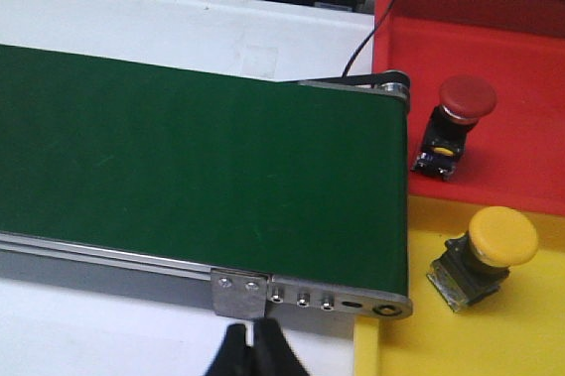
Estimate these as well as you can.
What's the actual width across the red button? Give it in millimeters.

36 millimeters

Range to the red tray? Give it in millimeters.

403 millimeters

